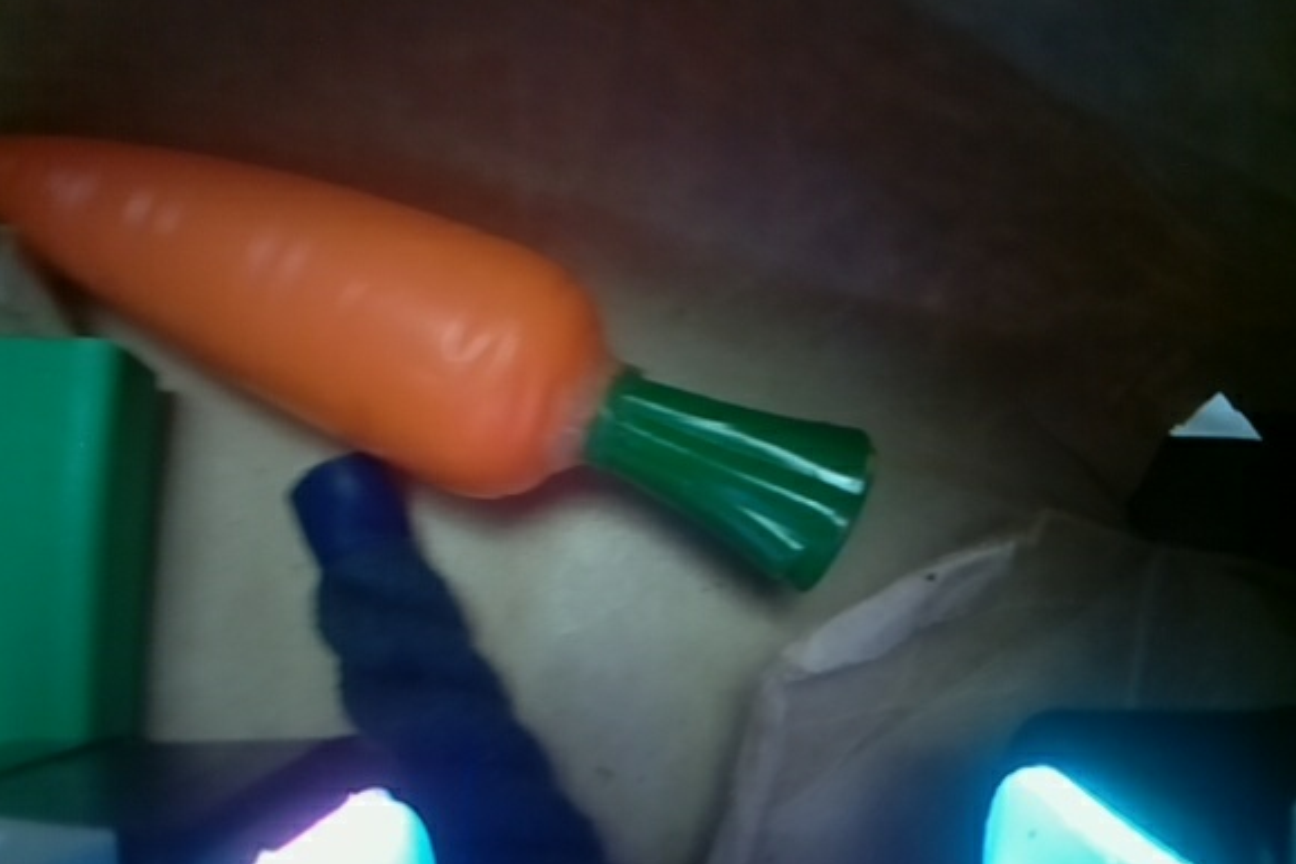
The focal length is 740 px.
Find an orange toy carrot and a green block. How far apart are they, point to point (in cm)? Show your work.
Orange toy carrot: pixel (415, 334), depth: about 7.4 cm
Green block: pixel (74, 406), depth: about 7.6 cm
Gap in the image plane: about 4.0 cm
Depth gap = 7.6 - 7.4 = 0.2 cm
Straight-line distance = sqrt(gap in the image plane^2 + depth gap^2) = sqrt(4.0^2 + 0.2^2) = 4.0 cm
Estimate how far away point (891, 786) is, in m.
0.090
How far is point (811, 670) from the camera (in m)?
0.077
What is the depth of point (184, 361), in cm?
9.5
